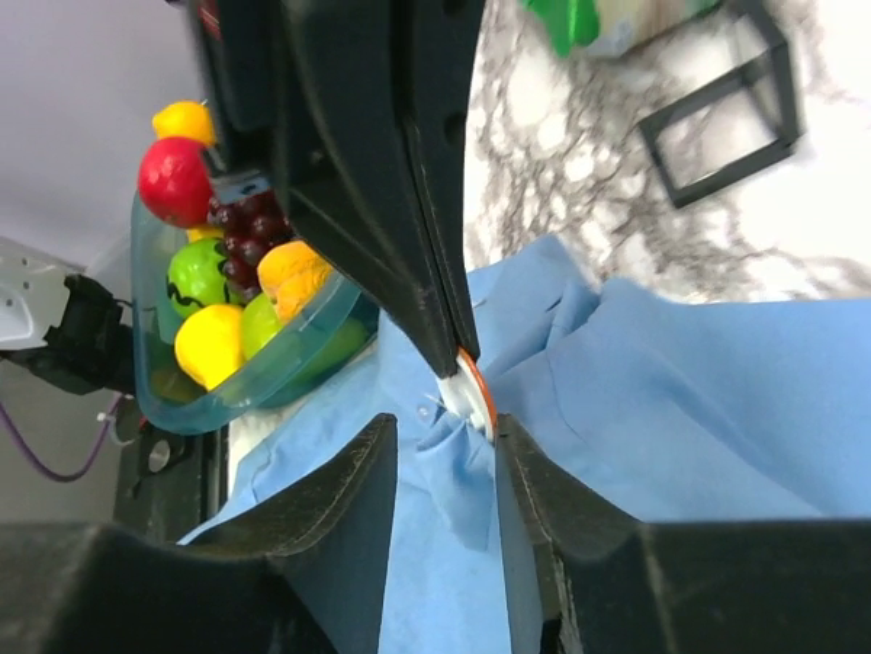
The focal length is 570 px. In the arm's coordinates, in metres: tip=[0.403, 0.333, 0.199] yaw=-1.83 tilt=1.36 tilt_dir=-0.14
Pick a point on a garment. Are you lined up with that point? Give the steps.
Garment: at (770, 410)
Where the gripper would land if lowered vertically: (631, 521)
Gap right in the image ≈ 0.074 m
Gap up in the image ≈ 0.044 m
Image right, in the arm's axes = (cos(yaw), sin(yaw)) = (cos(-1.83), sin(-1.83)) = (-0.256, -0.967)
Image up, in the arm's axes = (-sin(yaw), cos(yaw)) = (0.967, -0.256)
Move = gap right × image right + gap up × image up = 0.074 × (-0.256, -0.967) + 0.044 × (0.967, -0.256) = (0.024, -0.083) m
New position = tip + move = (0.403, 0.333) + (0.024, -0.083) = (0.427, 0.250) m
Distance to move = √(0.024² + (-0.083)²) = 0.086 m
Lined up (within 0.02 m)? 0.086 ≥ 0.02, so no
